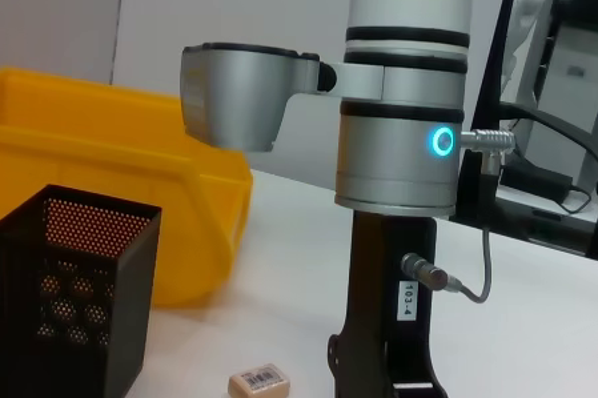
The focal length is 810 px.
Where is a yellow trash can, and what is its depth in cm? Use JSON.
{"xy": [20, 131], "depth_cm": 53.0}
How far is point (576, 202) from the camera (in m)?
2.436
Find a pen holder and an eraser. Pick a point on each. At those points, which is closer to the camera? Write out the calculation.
Pen holder: pixel (71, 257), depth ≈ 41.2 cm
Eraser: pixel (255, 388), depth ≈ 48.4 cm
Depths: 41.2 < 48.4
Closer: pen holder
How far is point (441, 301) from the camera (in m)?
0.654
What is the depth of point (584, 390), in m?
0.565
